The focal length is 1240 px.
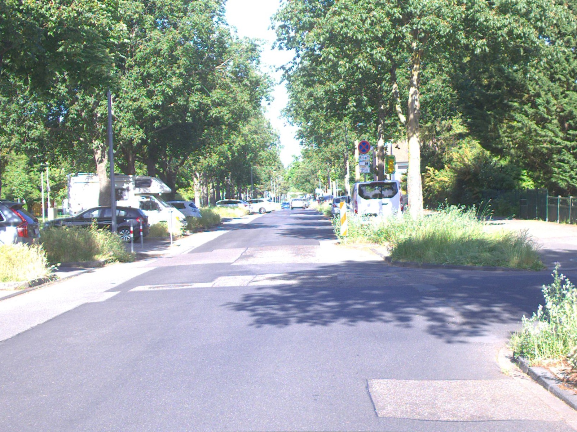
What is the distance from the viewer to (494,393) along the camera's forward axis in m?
9.53

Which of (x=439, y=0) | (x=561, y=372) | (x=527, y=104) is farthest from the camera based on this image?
(x=527, y=104)

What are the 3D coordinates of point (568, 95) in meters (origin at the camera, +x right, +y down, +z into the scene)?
(9.58, -4.08, 42.07)

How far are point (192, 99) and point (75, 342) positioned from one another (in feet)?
124

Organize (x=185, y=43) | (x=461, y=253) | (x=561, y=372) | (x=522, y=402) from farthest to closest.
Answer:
(x=185, y=43)
(x=461, y=253)
(x=561, y=372)
(x=522, y=402)

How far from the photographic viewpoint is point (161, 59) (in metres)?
48.2

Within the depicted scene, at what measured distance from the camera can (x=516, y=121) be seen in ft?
156

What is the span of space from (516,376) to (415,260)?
52.2 feet

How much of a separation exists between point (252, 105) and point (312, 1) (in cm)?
1518

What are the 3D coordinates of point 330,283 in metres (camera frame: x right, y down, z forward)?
(0.72, 1.15, 21.27)

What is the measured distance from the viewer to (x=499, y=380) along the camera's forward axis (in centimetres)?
1034

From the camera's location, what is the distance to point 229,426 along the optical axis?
8224mm

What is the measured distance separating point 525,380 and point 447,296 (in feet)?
24.4

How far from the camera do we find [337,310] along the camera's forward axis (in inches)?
634

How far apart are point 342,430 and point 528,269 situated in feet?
52.2

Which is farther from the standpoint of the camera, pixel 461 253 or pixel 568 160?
pixel 568 160

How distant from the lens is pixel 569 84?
140 ft

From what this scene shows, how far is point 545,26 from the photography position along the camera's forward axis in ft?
114

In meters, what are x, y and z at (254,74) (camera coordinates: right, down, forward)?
(-1.51, -6.16, 54.17)

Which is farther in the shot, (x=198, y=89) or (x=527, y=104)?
(x=198, y=89)

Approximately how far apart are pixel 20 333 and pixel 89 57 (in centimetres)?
1695

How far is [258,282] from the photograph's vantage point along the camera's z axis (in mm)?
22197
